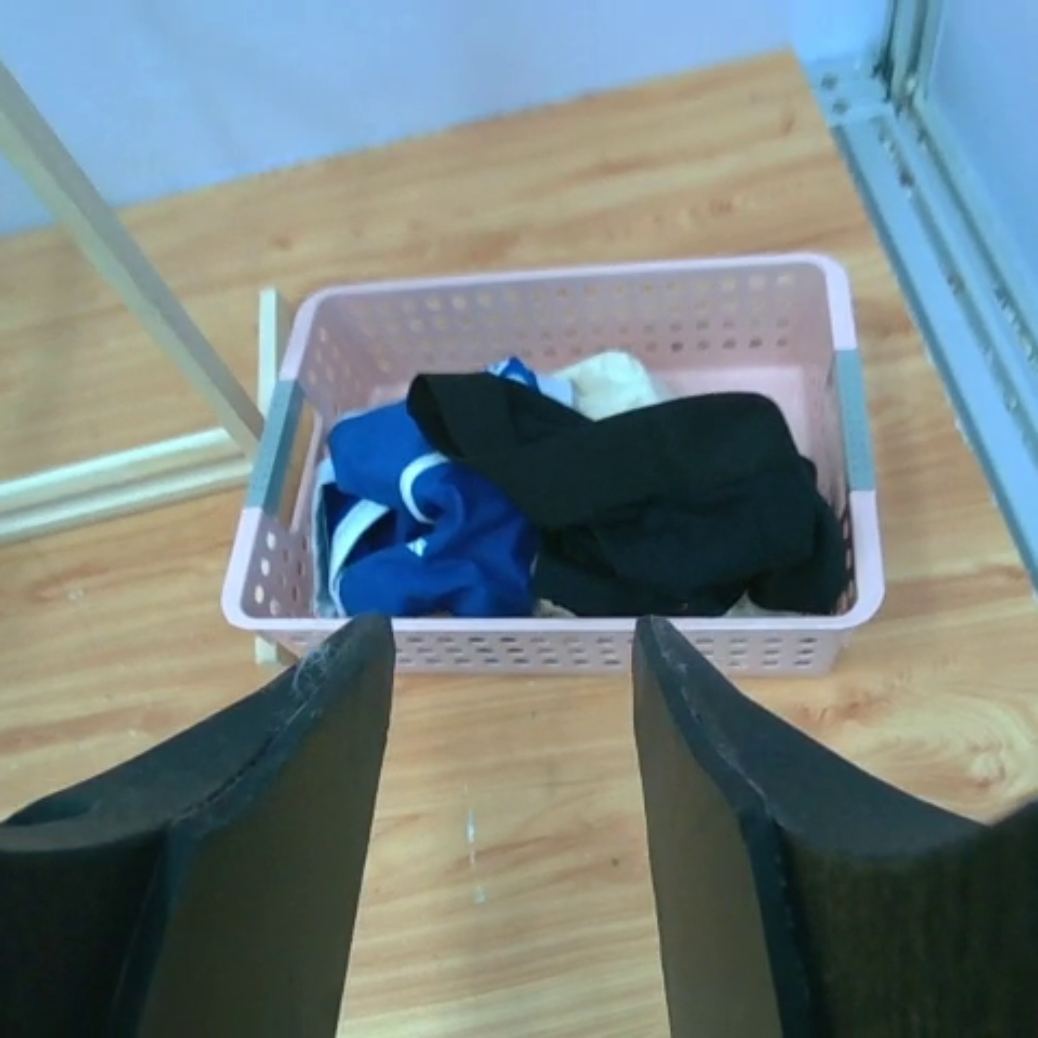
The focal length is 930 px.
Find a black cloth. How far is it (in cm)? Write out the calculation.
Position in the image: (669, 498)
Endpoints: (617, 615), (632, 411)
Apparent size = √((632 - 617)² + (615 - 411)²) = 205 px
True size ≈ 8.6 cm
Depth = focal length · true size / apparent size = 930 · 8.6 / 205 = 39.0 cm
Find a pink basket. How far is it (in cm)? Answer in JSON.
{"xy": [727, 323], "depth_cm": 51.6}
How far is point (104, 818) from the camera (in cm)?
6.8
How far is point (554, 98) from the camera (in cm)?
70.2
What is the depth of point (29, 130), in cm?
35.5
